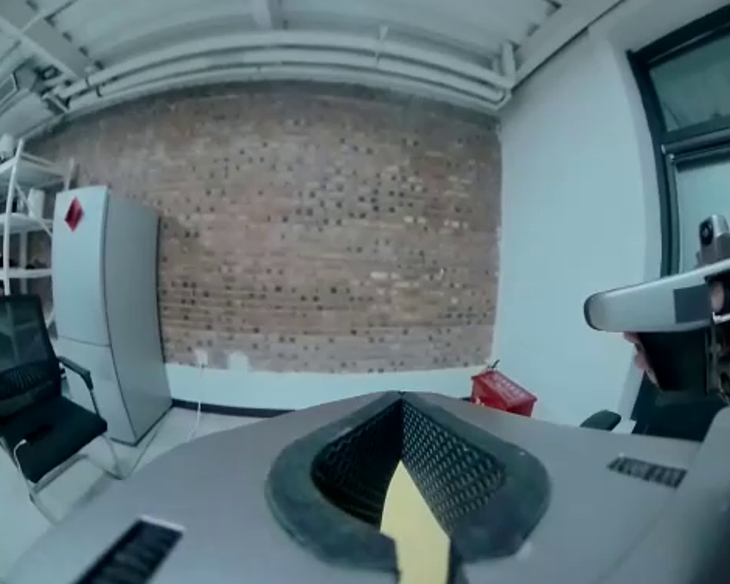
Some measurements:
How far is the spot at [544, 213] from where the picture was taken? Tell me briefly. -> Looks like 1.2 meters.
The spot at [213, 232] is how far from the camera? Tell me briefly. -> Looks like 1.4 meters.
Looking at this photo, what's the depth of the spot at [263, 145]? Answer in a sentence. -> It's about 1.4 meters away.
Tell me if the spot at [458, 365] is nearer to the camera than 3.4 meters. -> Yes.
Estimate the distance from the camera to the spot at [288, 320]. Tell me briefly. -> Around 1.6 meters.
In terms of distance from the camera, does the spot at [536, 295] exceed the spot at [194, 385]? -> No.
